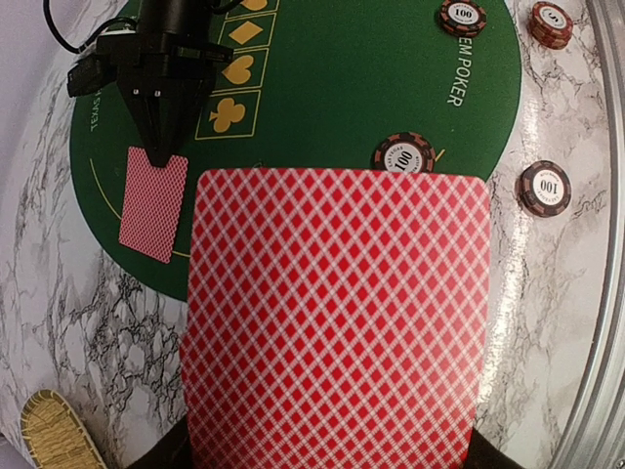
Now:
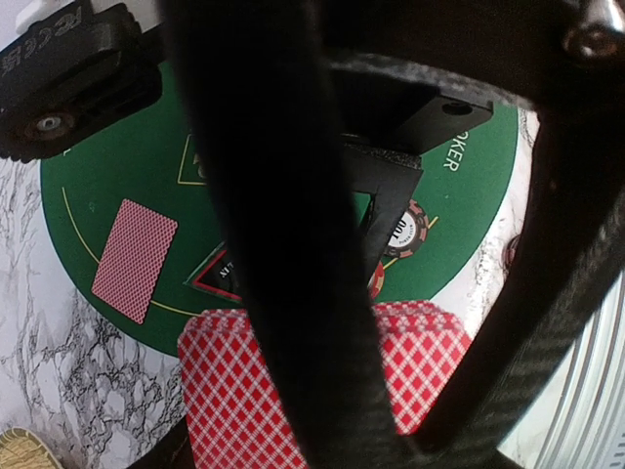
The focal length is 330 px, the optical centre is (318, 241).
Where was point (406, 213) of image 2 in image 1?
[411, 145]
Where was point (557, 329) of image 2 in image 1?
moved
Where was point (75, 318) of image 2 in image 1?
[101, 277]
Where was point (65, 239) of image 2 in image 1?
[93, 205]
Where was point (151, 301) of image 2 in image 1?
[171, 251]
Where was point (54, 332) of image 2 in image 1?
[81, 294]
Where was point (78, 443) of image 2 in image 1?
[101, 403]
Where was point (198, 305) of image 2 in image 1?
hidden
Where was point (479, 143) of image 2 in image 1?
[481, 79]
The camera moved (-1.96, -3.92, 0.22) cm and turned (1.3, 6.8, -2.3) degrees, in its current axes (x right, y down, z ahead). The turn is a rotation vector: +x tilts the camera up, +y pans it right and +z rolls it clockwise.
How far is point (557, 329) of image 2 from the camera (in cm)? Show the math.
Same point in image 1: it moved, so can't triangulate
Depth ≈ 3.0 cm
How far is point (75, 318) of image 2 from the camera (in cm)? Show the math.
Same point in image 1: (101, 277)
Lens distortion: too large to triangulate
Depth ≈ 24.2 cm
